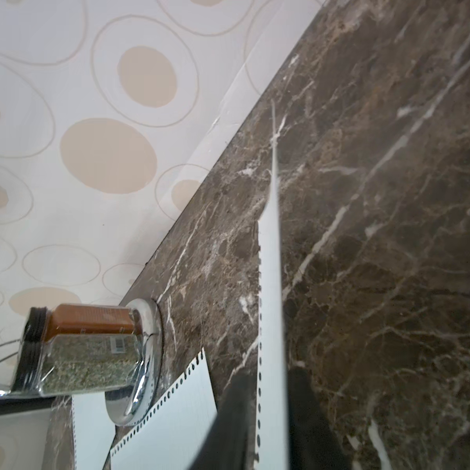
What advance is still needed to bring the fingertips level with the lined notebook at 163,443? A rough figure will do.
9 centimeters

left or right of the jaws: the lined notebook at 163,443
Left

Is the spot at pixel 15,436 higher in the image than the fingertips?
No

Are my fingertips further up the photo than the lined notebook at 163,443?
Yes

